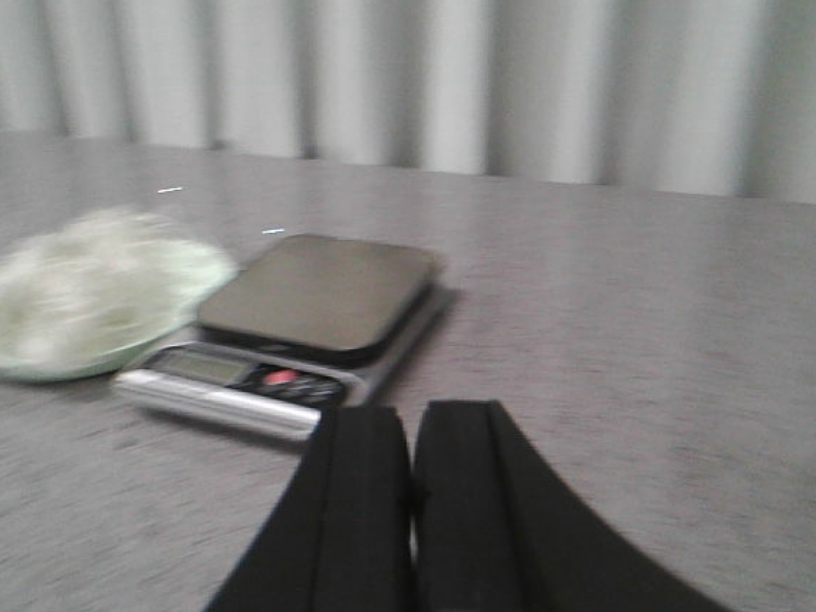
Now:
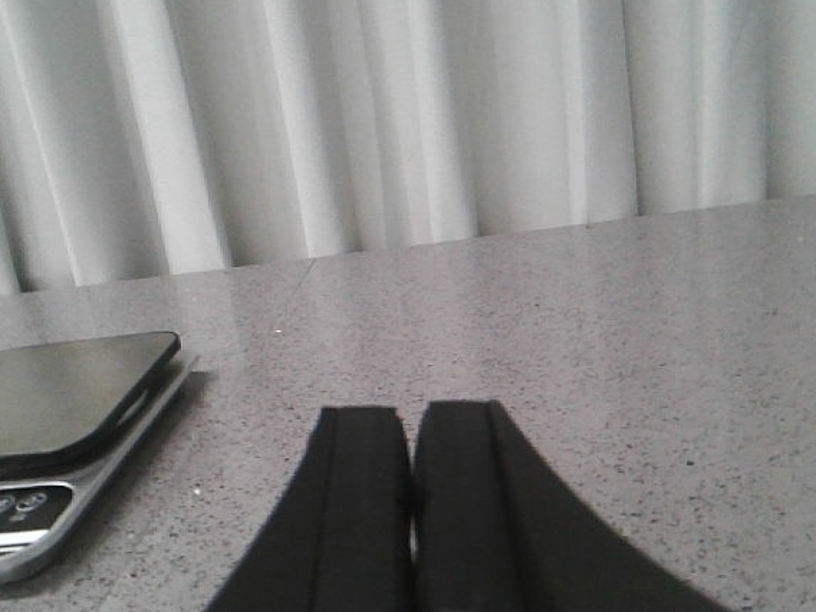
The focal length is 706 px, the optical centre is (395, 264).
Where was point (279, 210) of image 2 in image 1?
[535, 130]
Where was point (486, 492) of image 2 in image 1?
on the gripper
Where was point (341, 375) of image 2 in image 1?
[573, 329]
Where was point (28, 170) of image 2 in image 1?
[320, 54]
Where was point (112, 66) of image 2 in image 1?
out of view
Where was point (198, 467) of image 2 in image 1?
[444, 387]
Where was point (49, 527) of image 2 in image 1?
hidden
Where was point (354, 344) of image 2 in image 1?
[588, 297]
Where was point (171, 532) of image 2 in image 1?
hidden
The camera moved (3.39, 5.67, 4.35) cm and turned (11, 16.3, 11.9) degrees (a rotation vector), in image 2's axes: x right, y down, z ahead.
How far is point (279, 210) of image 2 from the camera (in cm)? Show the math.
In image 1: (535, 130)
Lens distortion: small
With the camera's turn undone = (535, 130) rotated by (-11, -16.3, -11.9) degrees = (317, 263)
Parallax in y = 263 - 210 = 53 px
Pixels from centre = 263 - 264 = -1 px
Depth = (focal length * move down - pixels from centre * move ahead) / parallax = (706 * 5.67 - (-1) * 4.35) / 53 = (4003.02 - (-4.35)) / 53 = 4007.37 / 53 = 75.6 cm
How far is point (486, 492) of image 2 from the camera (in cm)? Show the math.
In image 1: it moves with the camera, so can't triangulate
Depth by eye ~ 8.9 cm
